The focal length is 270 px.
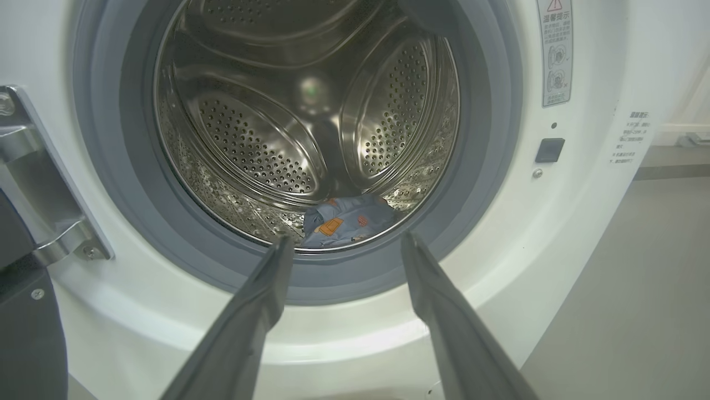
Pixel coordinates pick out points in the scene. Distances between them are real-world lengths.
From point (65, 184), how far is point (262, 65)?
371mm

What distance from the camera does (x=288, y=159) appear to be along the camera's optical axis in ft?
2.02

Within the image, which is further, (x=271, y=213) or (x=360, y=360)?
(x=271, y=213)

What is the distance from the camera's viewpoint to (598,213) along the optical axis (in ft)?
0.89

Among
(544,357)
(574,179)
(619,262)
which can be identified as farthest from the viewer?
(619,262)

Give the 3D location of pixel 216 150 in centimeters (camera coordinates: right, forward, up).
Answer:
(-28.9, 58.6, 9.3)

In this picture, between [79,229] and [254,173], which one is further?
[254,173]

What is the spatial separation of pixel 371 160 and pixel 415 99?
0.533ft

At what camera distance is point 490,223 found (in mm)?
284

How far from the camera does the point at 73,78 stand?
6.70 inches

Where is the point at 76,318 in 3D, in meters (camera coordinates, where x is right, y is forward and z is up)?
(-0.259, 0.247, -0.117)

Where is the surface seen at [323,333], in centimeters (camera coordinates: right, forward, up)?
(-3.4, 32.7, -16.6)

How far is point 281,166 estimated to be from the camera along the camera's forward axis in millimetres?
622

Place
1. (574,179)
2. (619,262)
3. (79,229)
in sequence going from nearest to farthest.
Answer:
(79,229), (574,179), (619,262)

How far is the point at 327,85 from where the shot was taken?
1.714 ft

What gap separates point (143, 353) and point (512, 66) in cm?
43.7

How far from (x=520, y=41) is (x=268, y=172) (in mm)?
533

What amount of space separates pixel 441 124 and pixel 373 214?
242 mm

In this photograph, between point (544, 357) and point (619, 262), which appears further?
point (619, 262)

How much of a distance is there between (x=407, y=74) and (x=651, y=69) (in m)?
0.39

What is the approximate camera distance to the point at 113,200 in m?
0.21

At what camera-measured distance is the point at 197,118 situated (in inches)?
21.58

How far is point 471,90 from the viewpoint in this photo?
0.781 feet
